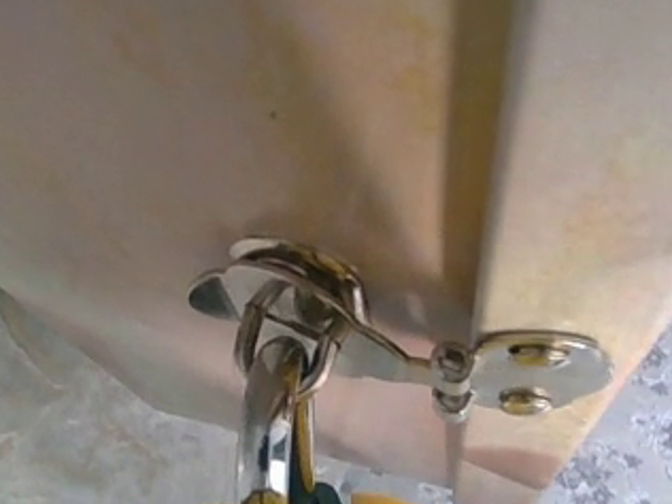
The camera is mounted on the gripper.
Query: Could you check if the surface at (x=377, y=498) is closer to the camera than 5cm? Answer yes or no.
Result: No
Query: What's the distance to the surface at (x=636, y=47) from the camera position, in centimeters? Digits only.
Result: 4.8
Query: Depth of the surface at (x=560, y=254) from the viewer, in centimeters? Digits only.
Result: 6.5
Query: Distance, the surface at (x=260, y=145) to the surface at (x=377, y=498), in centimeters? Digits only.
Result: 4.2
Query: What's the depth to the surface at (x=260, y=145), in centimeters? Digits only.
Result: 7.0
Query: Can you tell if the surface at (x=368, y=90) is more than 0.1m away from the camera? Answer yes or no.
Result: No
